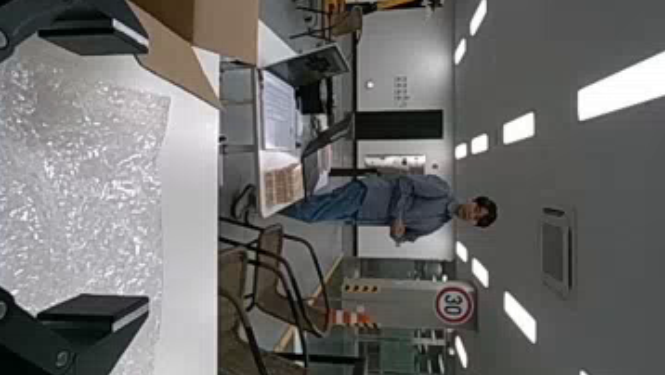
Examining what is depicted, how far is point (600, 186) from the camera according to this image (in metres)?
3.174

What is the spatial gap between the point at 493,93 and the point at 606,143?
3.487 meters

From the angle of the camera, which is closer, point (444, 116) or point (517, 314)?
point (517, 314)

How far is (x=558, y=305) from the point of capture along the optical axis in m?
3.935

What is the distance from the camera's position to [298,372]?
1674mm

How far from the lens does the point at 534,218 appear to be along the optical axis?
4.607 metres

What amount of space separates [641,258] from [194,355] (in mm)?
3075

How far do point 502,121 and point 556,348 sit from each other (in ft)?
10.336

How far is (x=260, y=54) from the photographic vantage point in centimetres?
117.8

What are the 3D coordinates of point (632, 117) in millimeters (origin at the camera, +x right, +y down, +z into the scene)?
(2085, -486, 2775)

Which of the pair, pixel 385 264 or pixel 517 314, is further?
pixel 385 264

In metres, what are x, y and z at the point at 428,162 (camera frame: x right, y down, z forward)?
(2.216, -0.589, 9.373)

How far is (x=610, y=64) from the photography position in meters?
3.047

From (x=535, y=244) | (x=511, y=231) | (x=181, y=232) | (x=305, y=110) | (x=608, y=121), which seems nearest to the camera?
(x=181, y=232)

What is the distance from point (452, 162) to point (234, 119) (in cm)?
747.2

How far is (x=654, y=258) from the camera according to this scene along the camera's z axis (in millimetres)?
2549

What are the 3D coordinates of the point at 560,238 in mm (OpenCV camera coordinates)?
(2181, 489, 3879)

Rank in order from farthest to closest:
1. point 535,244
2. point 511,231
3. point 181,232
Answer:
point 511,231
point 535,244
point 181,232

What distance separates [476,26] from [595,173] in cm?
503.2

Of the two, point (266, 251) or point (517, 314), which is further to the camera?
point (517, 314)

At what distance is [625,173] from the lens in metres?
2.858

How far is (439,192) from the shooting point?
315.1 centimetres

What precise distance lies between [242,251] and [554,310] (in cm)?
358.2
